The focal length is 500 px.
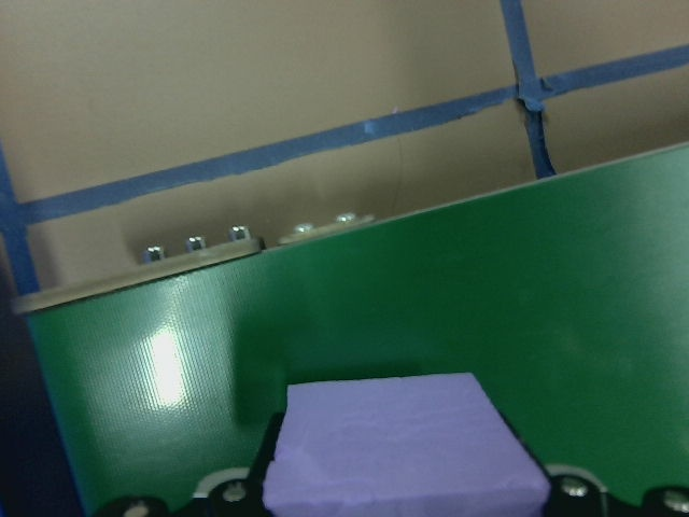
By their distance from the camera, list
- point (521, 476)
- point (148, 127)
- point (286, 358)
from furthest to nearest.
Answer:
point (148, 127), point (286, 358), point (521, 476)

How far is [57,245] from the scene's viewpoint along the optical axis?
231 mm

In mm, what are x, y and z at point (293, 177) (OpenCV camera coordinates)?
(-26, -39, 236)

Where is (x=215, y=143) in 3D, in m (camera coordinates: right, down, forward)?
(-0.062, -0.053, 0.231)

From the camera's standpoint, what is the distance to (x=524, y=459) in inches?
4.61

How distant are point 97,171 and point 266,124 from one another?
8.0 centimetres

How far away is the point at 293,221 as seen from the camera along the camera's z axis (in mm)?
238

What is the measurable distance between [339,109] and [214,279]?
0.113 m

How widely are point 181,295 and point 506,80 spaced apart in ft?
0.599

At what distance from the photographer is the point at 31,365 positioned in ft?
0.728

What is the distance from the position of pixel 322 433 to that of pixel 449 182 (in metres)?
0.150

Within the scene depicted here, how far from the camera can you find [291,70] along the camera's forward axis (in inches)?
9.14

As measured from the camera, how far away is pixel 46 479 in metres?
0.225

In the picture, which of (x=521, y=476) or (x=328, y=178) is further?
(x=328, y=178)

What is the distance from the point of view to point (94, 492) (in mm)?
164

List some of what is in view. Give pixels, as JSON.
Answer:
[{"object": "block", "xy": [404, 447]}]

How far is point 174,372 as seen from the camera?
0.164 meters

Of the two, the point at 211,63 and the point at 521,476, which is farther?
the point at 211,63
